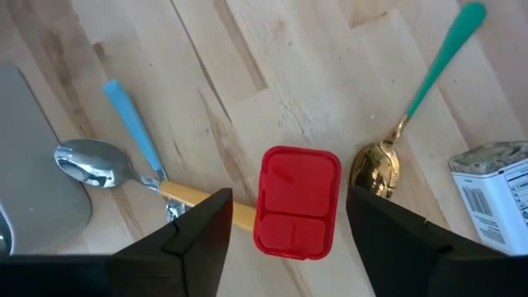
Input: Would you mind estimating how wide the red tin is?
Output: 4.7 centimetres
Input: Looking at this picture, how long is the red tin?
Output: 6.6 centimetres
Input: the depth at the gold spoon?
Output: 21.2 centimetres
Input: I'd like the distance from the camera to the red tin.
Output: 15.7 centimetres
